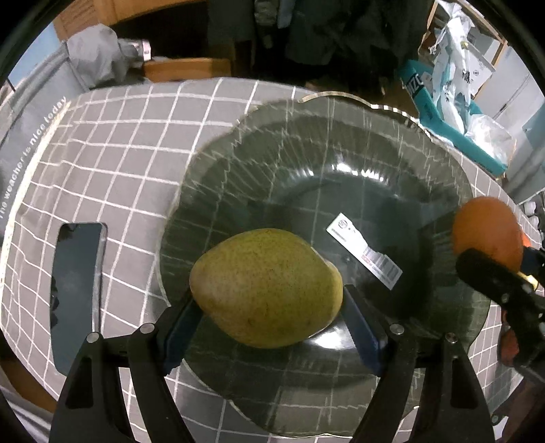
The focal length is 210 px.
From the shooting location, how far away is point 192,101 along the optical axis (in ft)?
0.580

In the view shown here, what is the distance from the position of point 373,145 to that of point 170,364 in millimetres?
217

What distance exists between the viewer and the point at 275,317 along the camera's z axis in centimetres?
8.4

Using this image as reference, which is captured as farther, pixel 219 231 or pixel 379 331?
pixel 219 231

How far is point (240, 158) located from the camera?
16.0cm

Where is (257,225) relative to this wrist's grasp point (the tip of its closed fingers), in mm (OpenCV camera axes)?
(-10, -38, 32)

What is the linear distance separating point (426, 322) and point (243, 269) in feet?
0.541

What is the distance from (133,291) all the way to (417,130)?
10.90 inches

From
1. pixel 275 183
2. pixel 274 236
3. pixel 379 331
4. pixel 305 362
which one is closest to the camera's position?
pixel 379 331

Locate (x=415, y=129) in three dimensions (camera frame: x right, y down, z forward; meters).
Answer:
(0.125, -0.087, 0.134)

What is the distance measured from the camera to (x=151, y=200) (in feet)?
0.537

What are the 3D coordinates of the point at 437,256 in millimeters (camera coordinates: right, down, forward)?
(153, 24, 146)

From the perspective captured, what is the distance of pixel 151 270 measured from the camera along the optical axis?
14.8cm

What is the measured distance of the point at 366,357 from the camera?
0.069 meters

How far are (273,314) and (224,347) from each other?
0.238 ft

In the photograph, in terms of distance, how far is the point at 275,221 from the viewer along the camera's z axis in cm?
16.4

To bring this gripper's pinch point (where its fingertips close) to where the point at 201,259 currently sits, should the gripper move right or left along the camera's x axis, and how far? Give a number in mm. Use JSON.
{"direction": "left", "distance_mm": 33}

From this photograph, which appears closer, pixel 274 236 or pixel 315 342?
pixel 274 236

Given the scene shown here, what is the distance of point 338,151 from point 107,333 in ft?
0.869

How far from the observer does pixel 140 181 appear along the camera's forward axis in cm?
16.6

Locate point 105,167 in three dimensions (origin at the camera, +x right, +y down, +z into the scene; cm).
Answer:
(-17.7, -6.7, 16.5)

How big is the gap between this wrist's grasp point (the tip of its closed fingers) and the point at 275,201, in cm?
6.8

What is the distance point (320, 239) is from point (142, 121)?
218 mm

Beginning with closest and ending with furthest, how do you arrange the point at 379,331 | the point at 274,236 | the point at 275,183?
1. the point at 379,331
2. the point at 274,236
3. the point at 275,183

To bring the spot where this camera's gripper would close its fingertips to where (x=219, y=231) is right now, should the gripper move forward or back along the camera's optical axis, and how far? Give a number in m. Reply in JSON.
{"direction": "forward", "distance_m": 0.024}

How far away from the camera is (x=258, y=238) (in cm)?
9.7
